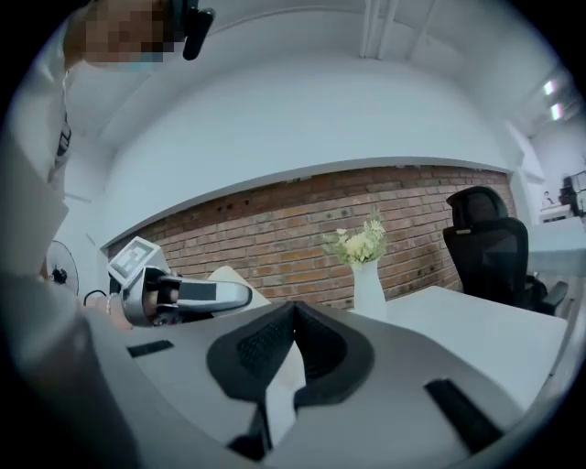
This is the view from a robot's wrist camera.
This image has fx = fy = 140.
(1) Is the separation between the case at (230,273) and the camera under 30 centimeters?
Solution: Yep
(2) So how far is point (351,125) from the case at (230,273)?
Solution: 89.7 centimeters
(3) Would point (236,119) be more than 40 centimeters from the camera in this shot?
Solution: Yep
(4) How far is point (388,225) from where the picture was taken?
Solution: 68.9 centimeters
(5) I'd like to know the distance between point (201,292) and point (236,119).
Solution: 107.0 centimeters
